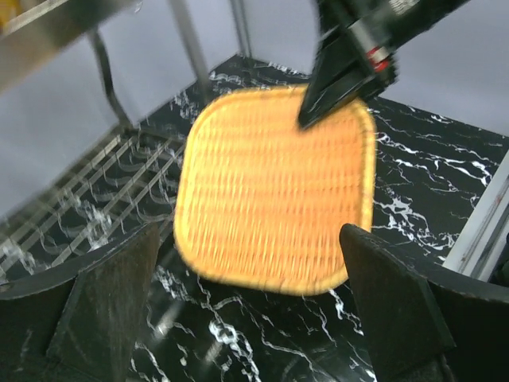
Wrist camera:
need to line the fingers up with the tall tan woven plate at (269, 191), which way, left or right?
right
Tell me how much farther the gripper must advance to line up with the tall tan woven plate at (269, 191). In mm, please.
131 millimeters
